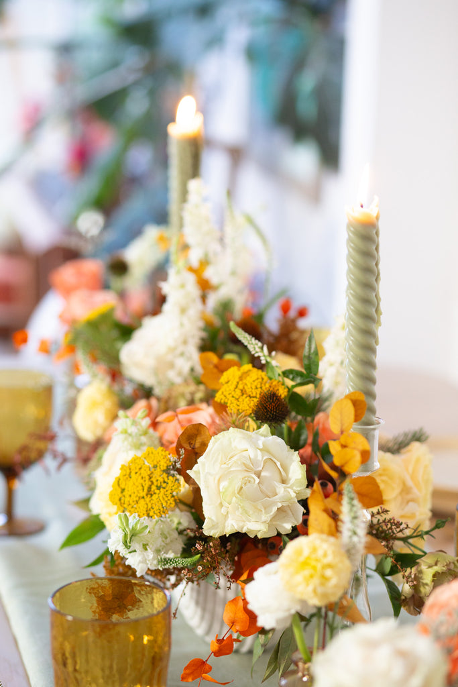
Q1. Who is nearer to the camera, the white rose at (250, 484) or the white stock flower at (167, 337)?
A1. The white rose

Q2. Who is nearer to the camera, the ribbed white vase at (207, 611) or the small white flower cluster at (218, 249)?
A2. The ribbed white vase

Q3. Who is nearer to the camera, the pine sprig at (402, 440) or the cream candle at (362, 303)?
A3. The cream candle

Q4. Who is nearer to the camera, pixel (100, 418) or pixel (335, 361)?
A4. Pixel (335, 361)

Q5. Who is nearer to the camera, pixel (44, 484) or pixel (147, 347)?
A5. Pixel (147, 347)

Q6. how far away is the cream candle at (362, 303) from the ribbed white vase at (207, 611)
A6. 32.9 cm

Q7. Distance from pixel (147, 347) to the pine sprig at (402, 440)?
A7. 26.2 cm

